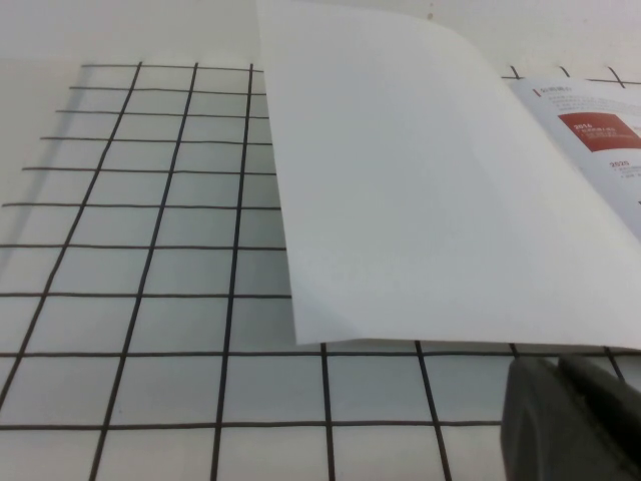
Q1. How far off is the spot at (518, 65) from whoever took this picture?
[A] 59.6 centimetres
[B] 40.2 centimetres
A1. [A] 59.6 centimetres

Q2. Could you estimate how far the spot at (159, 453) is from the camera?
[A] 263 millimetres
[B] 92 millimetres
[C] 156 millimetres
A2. [A] 263 millimetres

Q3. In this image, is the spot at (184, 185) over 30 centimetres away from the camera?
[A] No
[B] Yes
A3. [B] Yes

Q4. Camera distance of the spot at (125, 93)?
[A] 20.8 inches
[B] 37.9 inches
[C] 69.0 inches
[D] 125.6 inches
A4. [A] 20.8 inches

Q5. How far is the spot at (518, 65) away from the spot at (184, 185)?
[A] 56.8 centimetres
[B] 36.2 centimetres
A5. [B] 36.2 centimetres

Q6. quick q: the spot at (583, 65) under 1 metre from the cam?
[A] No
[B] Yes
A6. [B] Yes

